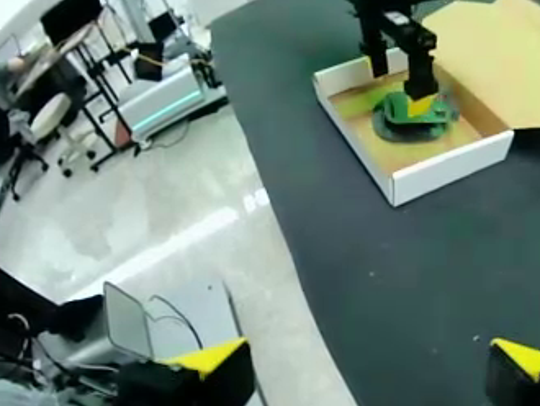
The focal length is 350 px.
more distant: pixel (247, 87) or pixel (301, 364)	Pixel (301, 364)
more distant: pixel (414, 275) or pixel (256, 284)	Pixel (256, 284)
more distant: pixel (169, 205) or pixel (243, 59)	Pixel (169, 205)
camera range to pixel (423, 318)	24.2 cm
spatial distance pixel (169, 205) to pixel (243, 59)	107.6 cm
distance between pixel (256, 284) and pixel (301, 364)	32.2 cm
